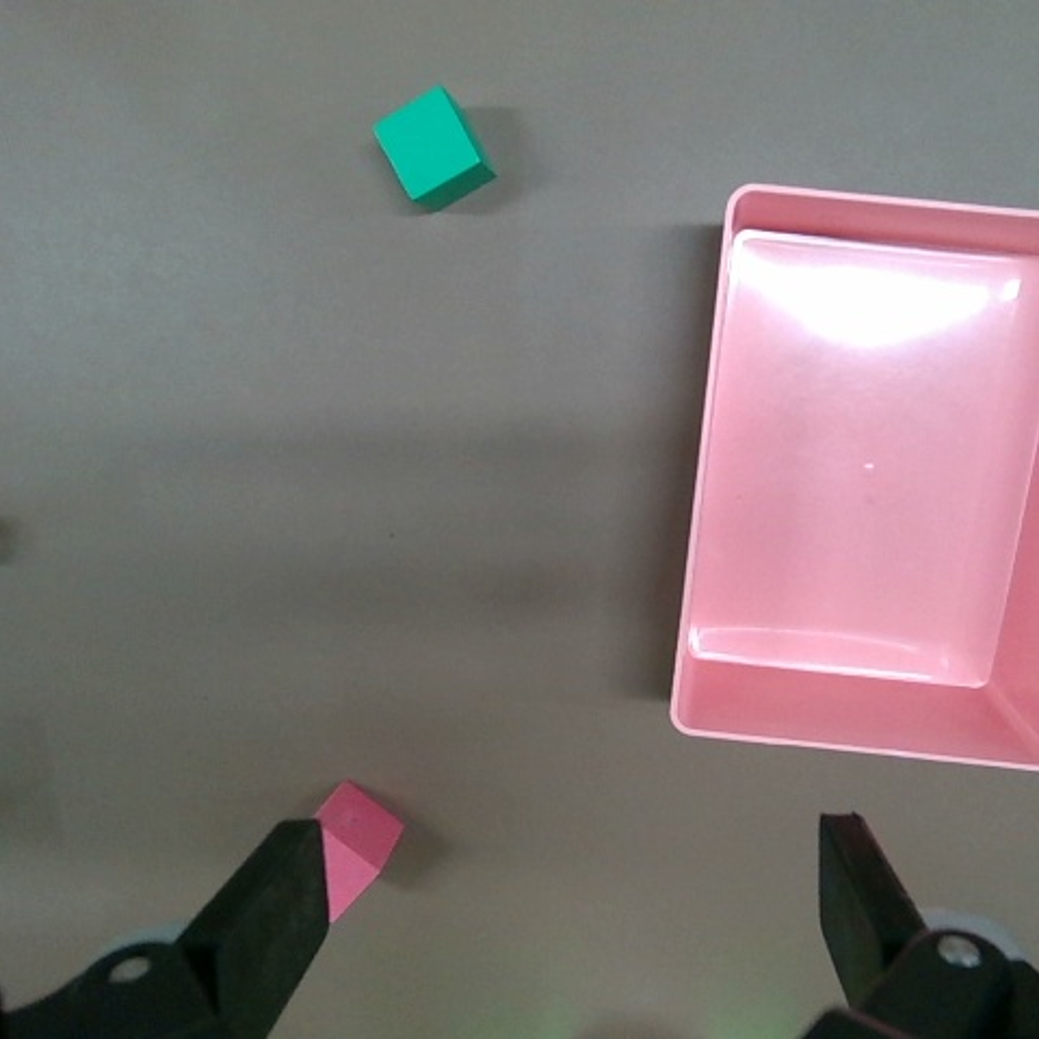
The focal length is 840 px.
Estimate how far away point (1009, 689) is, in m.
0.579
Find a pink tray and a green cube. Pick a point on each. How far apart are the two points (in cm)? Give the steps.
Pink tray: at (934, 366), depth ≈ 55.5 cm
Green cube: at (433, 150), depth ≈ 49.6 cm
Gap across the image ≈ 34.0 cm
Depth gap = 55.5 - 49.6 = 5.9 cm
Distance = sqrt(gap across the image^2 + depth gap^2) = sqrt(34.0^2 + 5.9^2) = 34.5 cm
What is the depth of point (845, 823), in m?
0.140
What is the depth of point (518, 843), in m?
0.658
